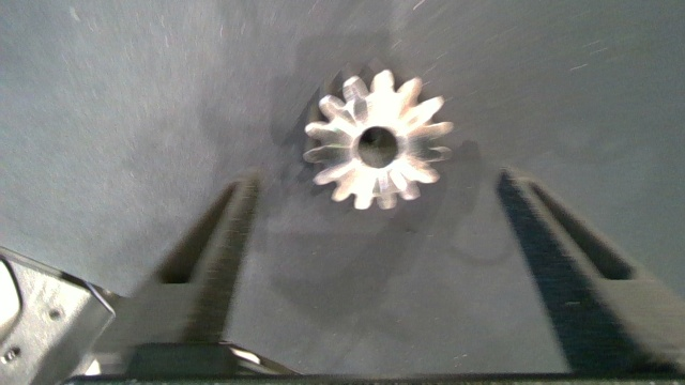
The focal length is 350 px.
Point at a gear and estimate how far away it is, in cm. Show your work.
Pixel: (377, 153)
Edge pixels: (376, 196), (381, 71)
Size in pixels = sqrt((381 - 376)**2 + (196 - 71)**2) = 125 px
Real size ~ 4.6 cm
Distance from the camera = focal length * real size / size in pixels = 350 * 4.6 / 125 = 12.9 cm
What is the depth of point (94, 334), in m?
0.25
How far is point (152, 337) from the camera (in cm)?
6.7
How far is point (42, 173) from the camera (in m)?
0.15
